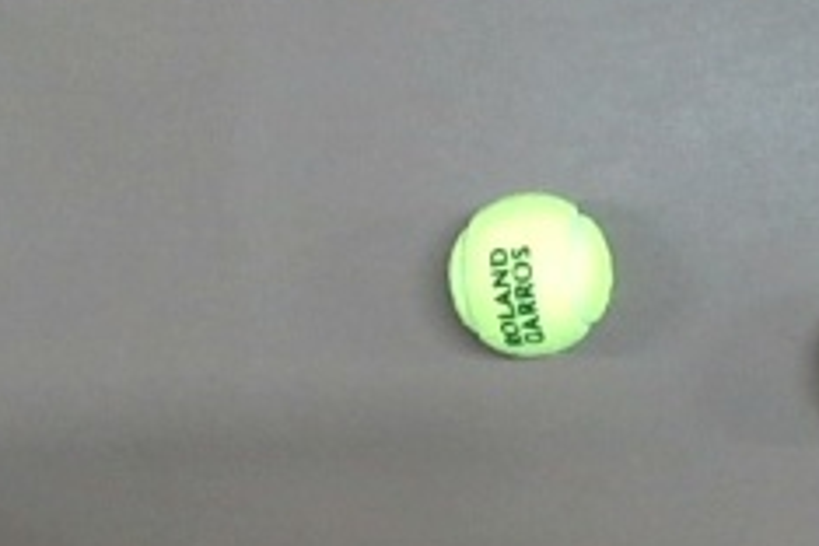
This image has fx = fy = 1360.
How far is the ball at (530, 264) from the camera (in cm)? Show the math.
Actual size ≈ 6.6 cm
Opposite edges: (530, 194), (530, 355)
Size in the image = 355 - 194 = 161 px
Depth = focal length · actual size / size in the image = 1360 · 6.6 / 161 = 55.8 cm
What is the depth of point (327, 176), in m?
0.604
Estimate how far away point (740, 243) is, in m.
0.605
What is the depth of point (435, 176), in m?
0.603
